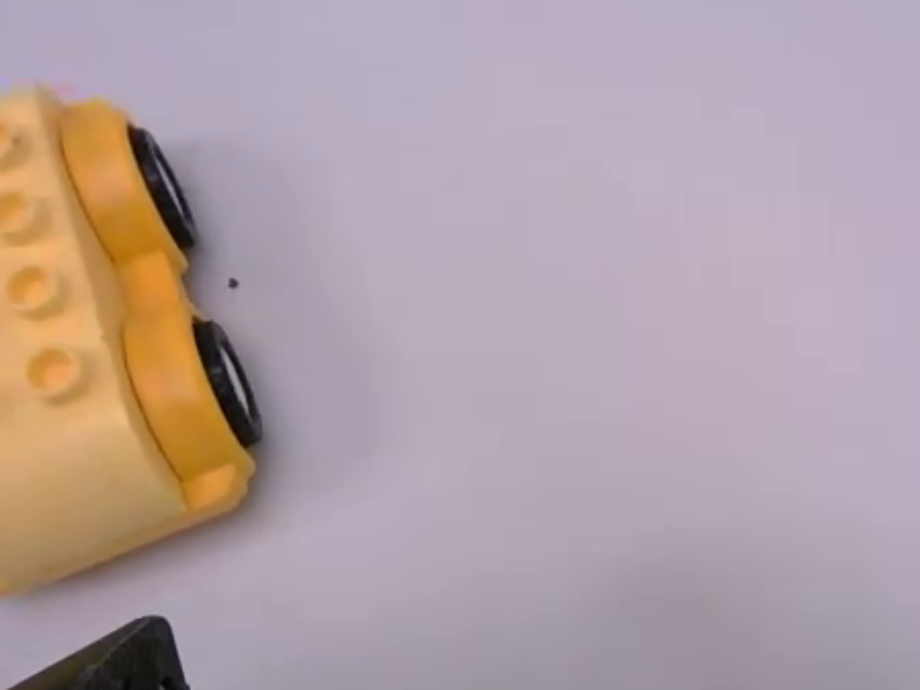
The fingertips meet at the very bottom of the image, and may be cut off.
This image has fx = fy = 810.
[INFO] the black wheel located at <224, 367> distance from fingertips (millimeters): 92
